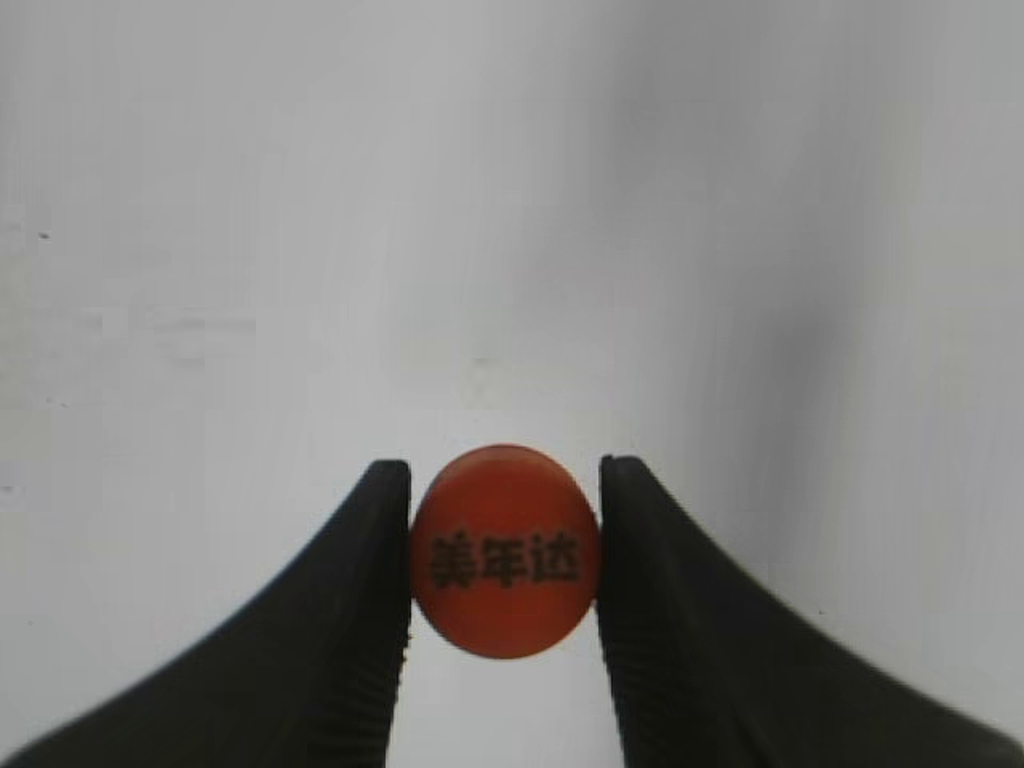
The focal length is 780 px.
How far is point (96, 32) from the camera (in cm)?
26.7
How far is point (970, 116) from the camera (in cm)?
25.4
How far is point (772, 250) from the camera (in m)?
0.259
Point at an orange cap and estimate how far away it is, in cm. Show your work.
Location: (506, 540)
Edge pixels: (504, 445), (504, 658)
Size in pixels = 658 - 445 = 213 px
Actual size ≈ 3.0 cm
Depth = focal length × actual size / size in pixels = 780 × 3.0 / 213 = 11.0 cm
